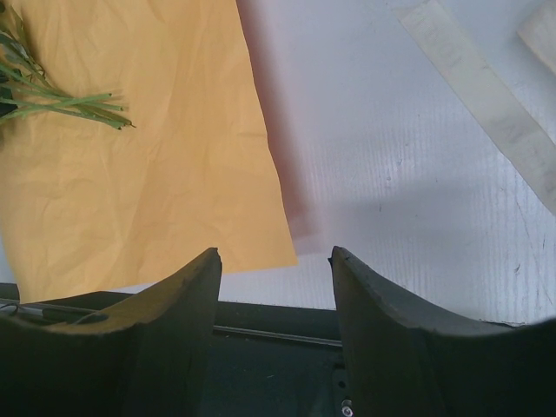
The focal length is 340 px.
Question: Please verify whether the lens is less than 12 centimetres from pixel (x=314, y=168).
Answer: No

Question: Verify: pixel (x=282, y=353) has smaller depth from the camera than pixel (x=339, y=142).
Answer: No

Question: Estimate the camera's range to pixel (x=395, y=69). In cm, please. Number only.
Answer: 25.0

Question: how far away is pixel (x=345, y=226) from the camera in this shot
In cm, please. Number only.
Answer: 28.4

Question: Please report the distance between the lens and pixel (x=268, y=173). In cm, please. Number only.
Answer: 27.3

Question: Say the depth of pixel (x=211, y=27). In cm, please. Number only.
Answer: 29.5

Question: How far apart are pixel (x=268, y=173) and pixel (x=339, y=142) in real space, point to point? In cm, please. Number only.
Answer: 6.3

